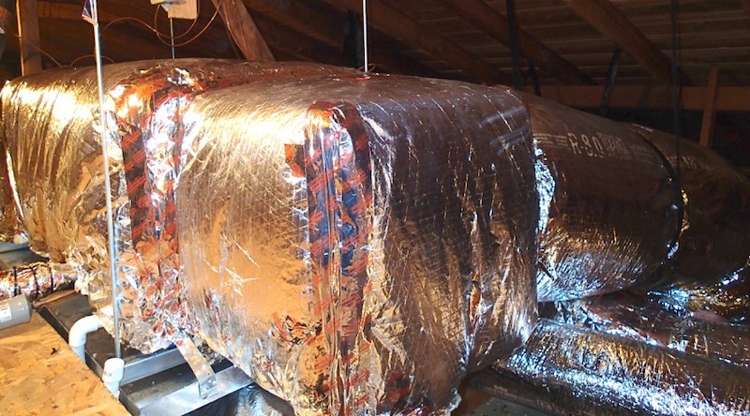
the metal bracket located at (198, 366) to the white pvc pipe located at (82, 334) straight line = 0.30 m
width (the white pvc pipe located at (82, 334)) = 0.03 m
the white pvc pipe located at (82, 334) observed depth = 1.56 m
